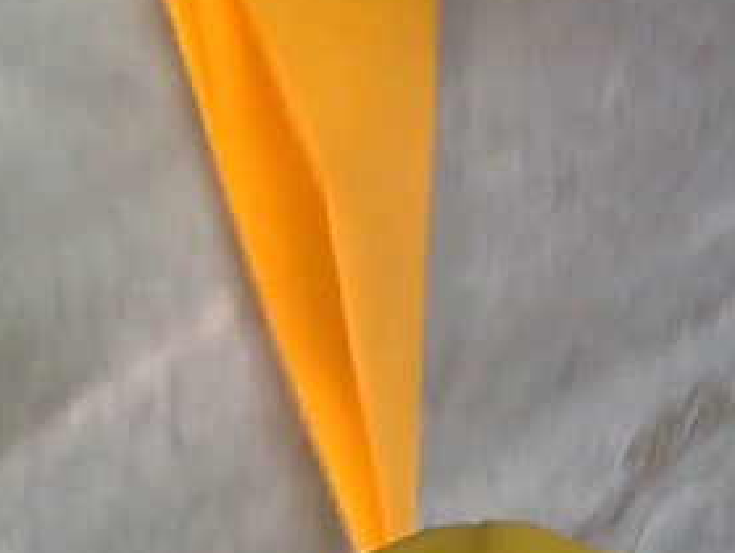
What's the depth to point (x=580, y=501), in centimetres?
17.3 centimetres
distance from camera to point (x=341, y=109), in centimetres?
12.6 centimetres
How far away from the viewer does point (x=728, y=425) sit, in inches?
7.7 inches
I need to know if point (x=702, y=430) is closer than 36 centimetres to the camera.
yes
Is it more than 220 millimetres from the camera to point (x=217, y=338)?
no
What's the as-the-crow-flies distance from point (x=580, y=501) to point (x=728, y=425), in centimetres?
4.2 centimetres
